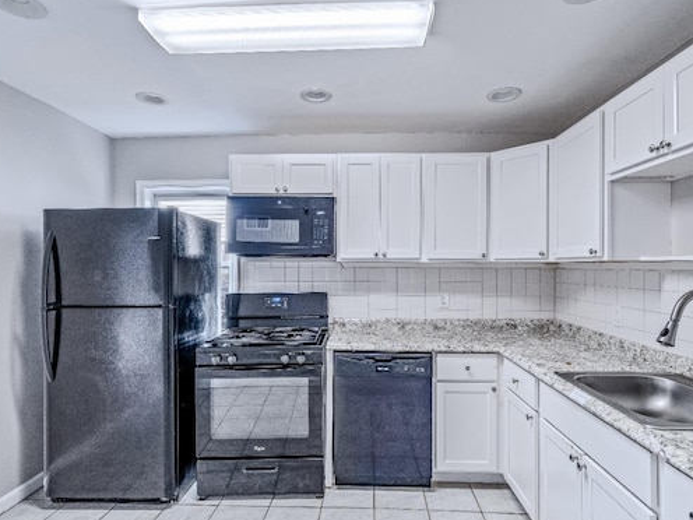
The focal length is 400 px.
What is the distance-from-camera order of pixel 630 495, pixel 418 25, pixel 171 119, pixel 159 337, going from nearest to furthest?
pixel 630 495, pixel 418 25, pixel 159 337, pixel 171 119

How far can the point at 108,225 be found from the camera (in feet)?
7.63

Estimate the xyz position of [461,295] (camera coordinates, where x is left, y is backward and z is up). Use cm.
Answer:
(-87, -303, -27)

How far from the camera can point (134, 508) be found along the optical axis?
2.34 m

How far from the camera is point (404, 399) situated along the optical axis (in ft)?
7.88

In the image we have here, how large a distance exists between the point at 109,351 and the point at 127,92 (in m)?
1.52

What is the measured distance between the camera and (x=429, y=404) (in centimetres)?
240

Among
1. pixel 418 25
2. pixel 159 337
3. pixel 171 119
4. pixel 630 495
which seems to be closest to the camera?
pixel 630 495

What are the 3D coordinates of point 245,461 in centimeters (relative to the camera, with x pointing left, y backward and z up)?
(59, -239, -118)

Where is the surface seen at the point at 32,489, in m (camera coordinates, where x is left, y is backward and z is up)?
(1.89, -2.51, -1.39)

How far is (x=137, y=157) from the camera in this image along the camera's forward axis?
130 inches

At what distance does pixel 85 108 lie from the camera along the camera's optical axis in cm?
272

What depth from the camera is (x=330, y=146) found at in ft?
10.3

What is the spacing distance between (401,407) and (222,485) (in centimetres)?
114

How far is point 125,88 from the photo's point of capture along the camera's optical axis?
2399 mm

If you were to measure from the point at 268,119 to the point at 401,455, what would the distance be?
2.36 metres

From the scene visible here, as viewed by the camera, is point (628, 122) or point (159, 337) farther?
point (159, 337)

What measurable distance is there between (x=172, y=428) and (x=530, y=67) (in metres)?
2.78

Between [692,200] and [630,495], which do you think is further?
[692,200]

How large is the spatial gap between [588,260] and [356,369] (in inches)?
55.6

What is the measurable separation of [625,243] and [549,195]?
663 mm

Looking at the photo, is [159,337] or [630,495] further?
[159,337]

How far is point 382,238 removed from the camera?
109 inches
